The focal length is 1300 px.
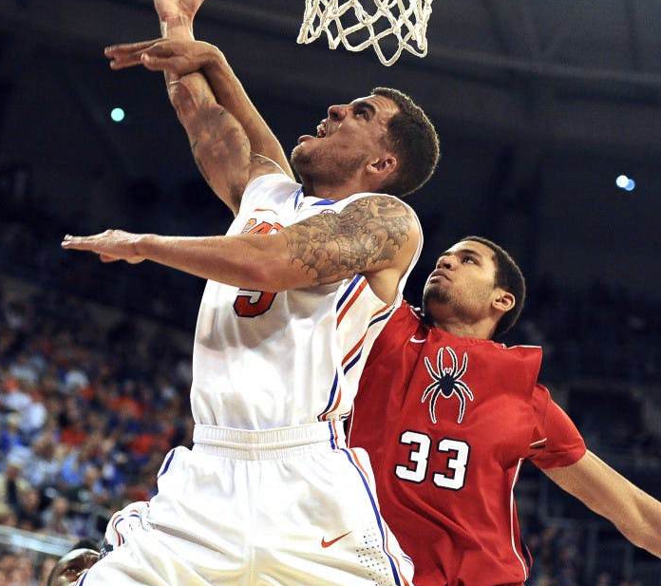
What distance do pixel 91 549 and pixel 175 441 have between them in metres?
9.54

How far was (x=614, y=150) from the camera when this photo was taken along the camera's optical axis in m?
17.5

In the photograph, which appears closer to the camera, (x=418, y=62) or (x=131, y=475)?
(x=131, y=475)

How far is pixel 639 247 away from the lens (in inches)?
755

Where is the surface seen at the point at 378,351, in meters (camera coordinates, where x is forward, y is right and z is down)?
(3.70, 0.14, 0.17)

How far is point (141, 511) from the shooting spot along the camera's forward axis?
9.97 ft

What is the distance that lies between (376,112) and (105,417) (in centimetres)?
996

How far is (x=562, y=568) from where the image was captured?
14560 mm

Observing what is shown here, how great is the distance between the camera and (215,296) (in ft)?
10.4

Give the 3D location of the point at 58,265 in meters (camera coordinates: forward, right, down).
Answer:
(16.04, -3.34, -0.34)

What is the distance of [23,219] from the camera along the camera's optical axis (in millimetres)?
16074

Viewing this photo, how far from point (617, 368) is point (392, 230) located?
1494 cm

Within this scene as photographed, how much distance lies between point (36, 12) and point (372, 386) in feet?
42.1

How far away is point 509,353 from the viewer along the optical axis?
12.2 ft

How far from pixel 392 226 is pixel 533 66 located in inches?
528

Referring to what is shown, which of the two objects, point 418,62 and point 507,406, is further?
point 418,62

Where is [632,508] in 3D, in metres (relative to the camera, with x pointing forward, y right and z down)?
(3.77, 0.88, 0.63)

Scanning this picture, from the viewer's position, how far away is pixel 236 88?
12.0ft

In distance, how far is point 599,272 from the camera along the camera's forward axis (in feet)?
63.1

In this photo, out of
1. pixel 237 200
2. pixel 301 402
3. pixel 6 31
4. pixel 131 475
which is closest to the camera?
pixel 301 402

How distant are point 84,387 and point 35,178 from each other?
4.67 m

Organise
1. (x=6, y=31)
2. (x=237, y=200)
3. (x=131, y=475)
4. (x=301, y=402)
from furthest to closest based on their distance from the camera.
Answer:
(x=6, y=31), (x=131, y=475), (x=237, y=200), (x=301, y=402)
